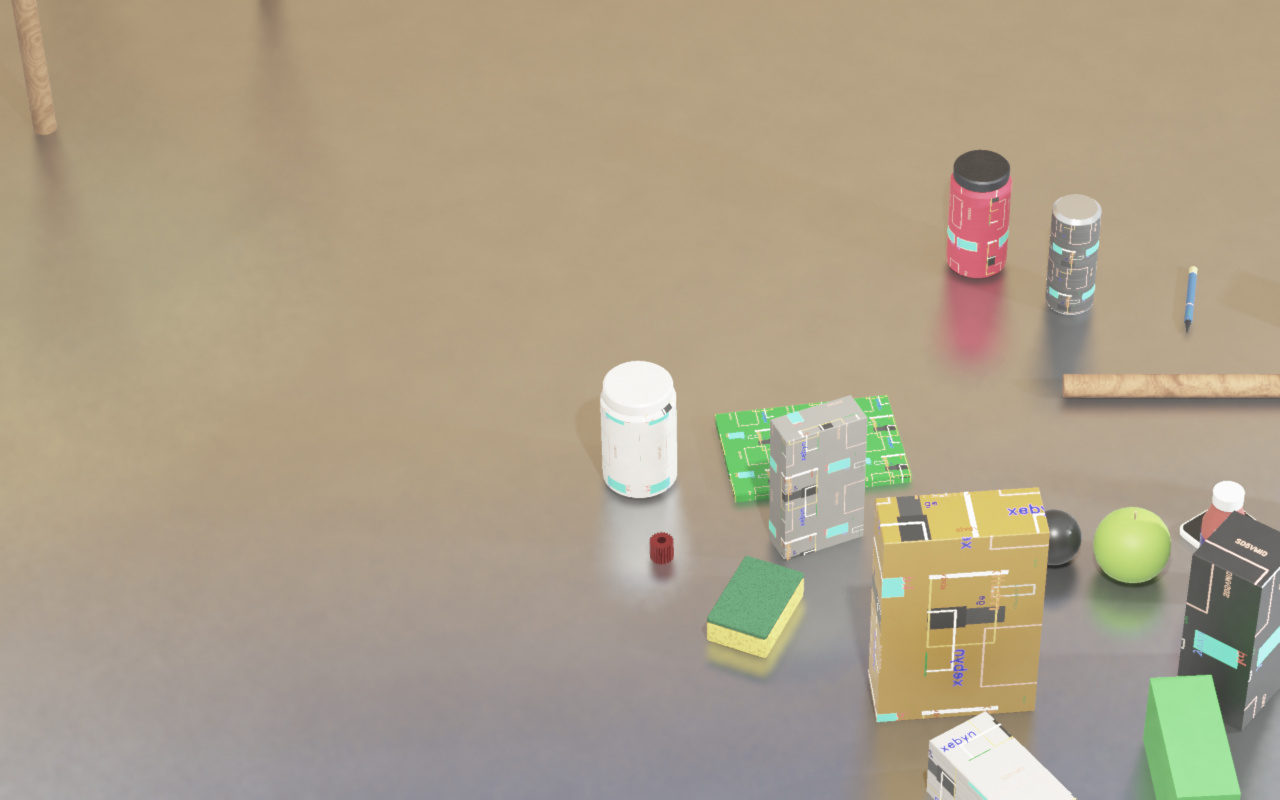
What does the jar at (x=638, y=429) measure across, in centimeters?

Somewhere near 8 centimeters.

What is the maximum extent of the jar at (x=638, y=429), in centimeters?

14 centimeters or so.

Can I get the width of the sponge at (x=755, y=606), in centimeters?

About 7 centimeters.

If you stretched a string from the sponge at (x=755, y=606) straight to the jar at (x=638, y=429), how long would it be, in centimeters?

The distance is about 23 centimeters.

